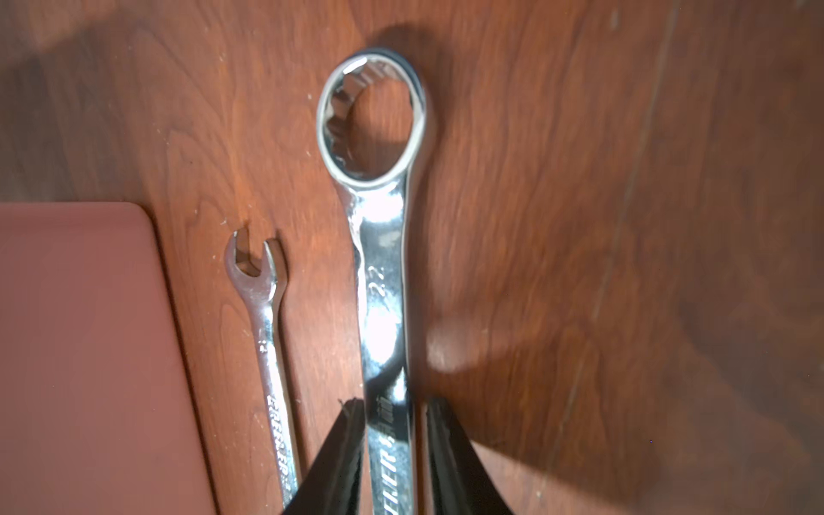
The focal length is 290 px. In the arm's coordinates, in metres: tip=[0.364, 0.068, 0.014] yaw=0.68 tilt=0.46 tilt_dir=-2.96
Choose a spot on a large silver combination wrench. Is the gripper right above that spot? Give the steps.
Large silver combination wrench: pixel (384, 277)
Where the gripper would land: (403, 419)
Offset right in the image ≈ -0.004 m
Offset up in the image ≈ 0.047 m
Image right, in the arm's axes = (cos(yaw), sin(yaw)) = (cos(0.68), sin(0.68)) = (0.778, 0.629)
Image up, in the arm's axes = (-sin(yaw), cos(yaw)) = (-0.629, 0.778)
Move = offset right × image right + offset up × image up = -0.004 × (0.778, 0.629) + 0.047 × (-0.629, 0.778) = (-0.033, 0.034) m
Goal = tip + move = (0.364, 0.068) + (-0.033, 0.034) = (0.331, 0.102) m
Length of the move = √((-0.033)² + 0.034²) = 0.047 m
Lined up (within 0.02 m)? 0.047 ≥ 0.02, so no
